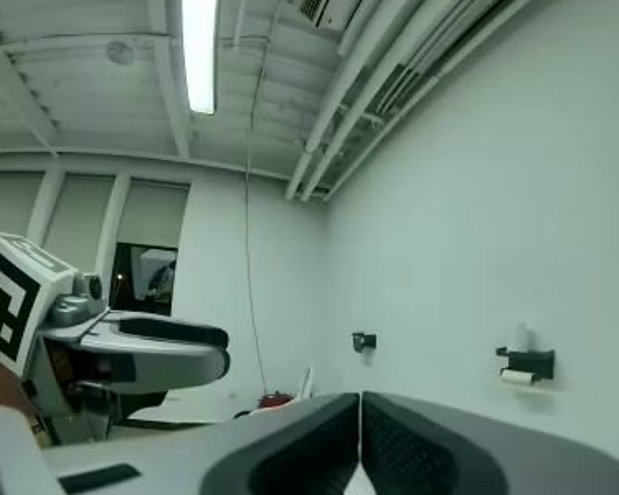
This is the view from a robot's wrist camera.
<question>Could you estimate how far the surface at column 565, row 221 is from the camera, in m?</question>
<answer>0.509 m.</answer>
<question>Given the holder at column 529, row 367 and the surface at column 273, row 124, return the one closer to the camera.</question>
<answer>The holder at column 529, row 367.</answer>
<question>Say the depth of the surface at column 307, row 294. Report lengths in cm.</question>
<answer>257.7 cm.</answer>
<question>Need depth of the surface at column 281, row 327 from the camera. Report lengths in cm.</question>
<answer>242.0 cm.</answer>
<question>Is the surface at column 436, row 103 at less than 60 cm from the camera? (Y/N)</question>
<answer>N.</answer>
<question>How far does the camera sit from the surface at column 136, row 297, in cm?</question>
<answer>261.9 cm.</answer>
